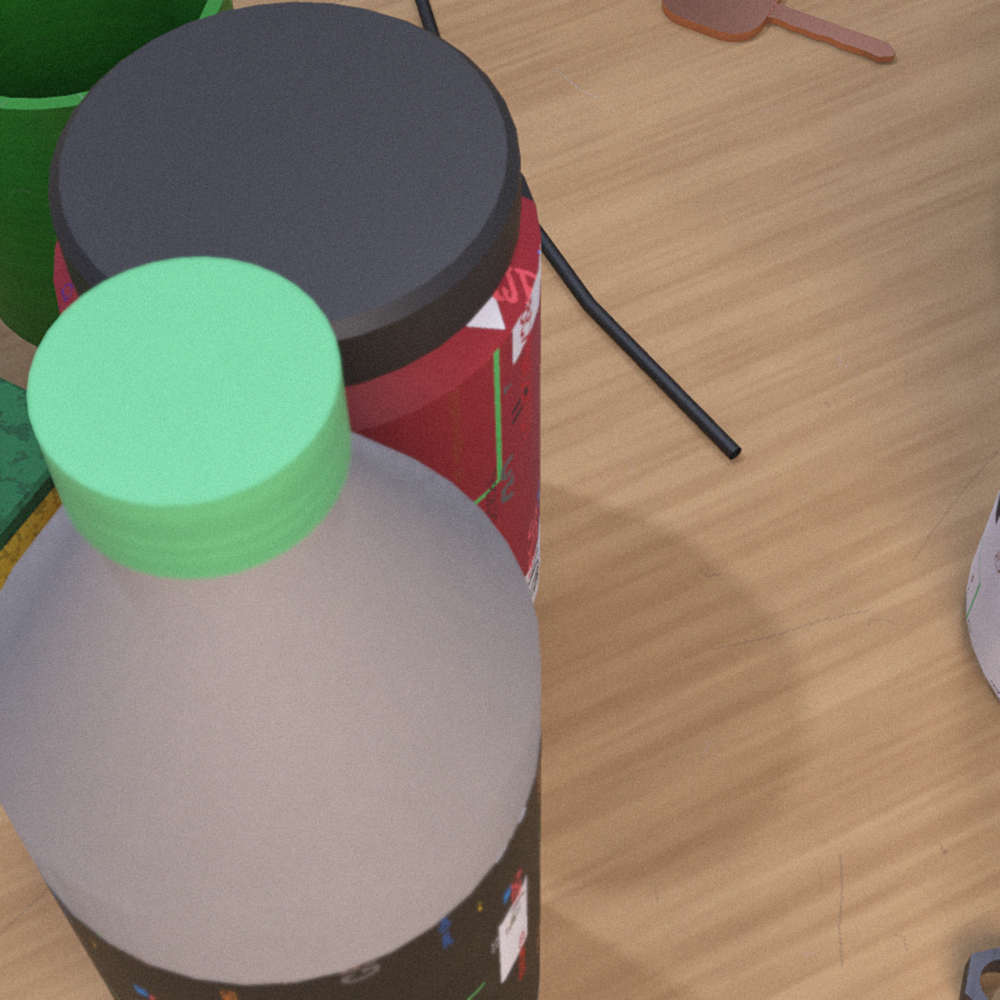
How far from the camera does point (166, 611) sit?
0.609 ft

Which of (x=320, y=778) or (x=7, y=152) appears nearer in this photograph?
(x=320, y=778)

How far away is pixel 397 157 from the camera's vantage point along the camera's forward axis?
10.81 inches

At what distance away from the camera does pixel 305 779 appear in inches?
7.71

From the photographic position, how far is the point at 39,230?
37.5 cm

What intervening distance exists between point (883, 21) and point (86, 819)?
1.123ft

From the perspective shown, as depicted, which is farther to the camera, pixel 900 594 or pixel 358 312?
pixel 900 594

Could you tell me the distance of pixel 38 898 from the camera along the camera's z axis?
341 mm

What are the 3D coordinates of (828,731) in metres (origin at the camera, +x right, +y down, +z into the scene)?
(0.064, 0.045, 0.357)

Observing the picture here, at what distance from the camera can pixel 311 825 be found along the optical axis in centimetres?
19.8

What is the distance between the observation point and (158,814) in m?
0.197

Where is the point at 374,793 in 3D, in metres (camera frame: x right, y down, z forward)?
(-0.014, 0.032, 0.200)

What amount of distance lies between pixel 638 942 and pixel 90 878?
153 millimetres

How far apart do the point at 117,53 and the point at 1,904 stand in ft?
0.643

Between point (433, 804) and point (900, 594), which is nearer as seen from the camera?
point (433, 804)

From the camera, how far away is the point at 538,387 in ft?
1.030

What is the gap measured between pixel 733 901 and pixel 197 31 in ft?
0.595
